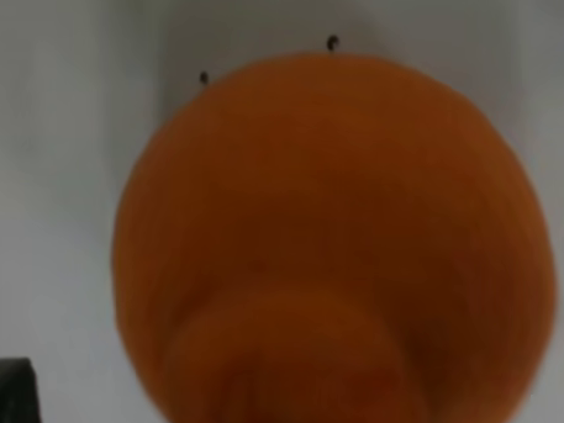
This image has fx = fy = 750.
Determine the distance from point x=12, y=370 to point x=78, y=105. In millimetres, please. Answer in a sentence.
My estimate is 47 mm.
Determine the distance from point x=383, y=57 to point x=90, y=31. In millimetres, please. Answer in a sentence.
My estimate is 50 mm.
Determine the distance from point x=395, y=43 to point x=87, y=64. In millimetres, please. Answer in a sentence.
My estimate is 53 mm.
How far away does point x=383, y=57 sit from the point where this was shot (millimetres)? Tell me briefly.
Looks like 127 mm.
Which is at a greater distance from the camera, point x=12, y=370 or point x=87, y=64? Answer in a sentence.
Point x=87, y=64 sits farther back.
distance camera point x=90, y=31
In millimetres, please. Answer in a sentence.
It's 130 mm away.
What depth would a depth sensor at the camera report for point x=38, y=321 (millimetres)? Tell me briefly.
140 mm or so.
